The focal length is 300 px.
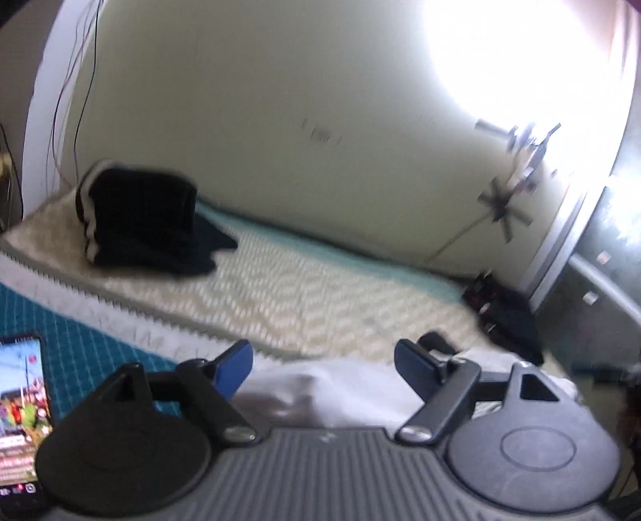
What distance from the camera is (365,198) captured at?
24.39 inches

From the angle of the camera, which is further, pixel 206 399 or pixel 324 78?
pixel 324 78

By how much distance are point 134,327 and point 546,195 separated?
1006mm

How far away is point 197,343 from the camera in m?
0.28

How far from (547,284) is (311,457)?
39.02 inches

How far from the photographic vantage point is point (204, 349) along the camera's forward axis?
279 mm

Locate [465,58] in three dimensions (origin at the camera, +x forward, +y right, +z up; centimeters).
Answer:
(47.4, 30.9, 47.8)

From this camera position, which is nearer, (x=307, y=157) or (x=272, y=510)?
(x=272, y=510)

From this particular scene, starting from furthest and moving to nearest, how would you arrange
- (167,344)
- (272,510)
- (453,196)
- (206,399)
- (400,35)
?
(453,196)
(400,35)
(167,344)
(206,399)
(272,510)

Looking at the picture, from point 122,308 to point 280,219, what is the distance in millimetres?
394

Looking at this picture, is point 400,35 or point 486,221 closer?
point 400,35

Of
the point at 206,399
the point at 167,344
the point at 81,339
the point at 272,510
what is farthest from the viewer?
the point at 167,344

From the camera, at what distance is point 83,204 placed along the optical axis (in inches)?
10.45

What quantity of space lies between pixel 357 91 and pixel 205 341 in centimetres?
50.8

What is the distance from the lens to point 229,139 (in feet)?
1.66

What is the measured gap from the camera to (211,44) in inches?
15.59

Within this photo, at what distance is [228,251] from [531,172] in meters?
0.76

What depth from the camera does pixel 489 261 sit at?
2.549 feet

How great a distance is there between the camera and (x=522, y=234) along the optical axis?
29.52 inches

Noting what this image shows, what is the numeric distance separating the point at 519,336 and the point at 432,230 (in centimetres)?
32.6

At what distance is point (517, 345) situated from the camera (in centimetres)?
52.4

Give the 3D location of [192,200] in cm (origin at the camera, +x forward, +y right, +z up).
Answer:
(30.5, -14.9, 8.4)

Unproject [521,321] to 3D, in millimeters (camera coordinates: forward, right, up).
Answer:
(581, 457, -106)
